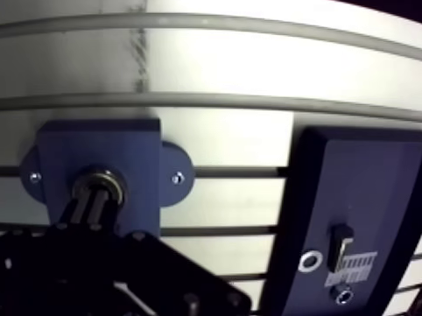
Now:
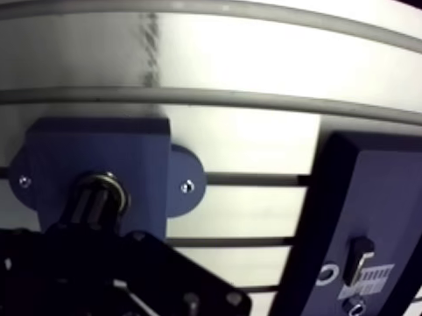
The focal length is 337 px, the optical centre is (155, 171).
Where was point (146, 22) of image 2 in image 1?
[136, 36]
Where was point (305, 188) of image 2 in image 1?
[284, 179]
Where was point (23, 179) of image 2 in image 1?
[33, 176]
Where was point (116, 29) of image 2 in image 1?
[111, 43]
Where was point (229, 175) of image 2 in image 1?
[214, 169]
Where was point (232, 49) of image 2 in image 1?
[211, 57]
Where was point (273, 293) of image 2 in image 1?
[262, 281]
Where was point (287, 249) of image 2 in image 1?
[272, 237]
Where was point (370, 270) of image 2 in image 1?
[354, 257]
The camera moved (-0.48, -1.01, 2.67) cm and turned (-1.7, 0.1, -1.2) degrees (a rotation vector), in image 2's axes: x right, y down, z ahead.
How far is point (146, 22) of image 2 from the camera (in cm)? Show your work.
Match in image 1: (136, 36)
Lens distortion: too large to triangulate
Depth by eye ≈ 15.8 cm
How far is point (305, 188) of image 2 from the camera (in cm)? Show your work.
Match in image 1: (284, 179)
Lens distortion: too large to triangulate
Depth by eye ≈ 20.2 cm
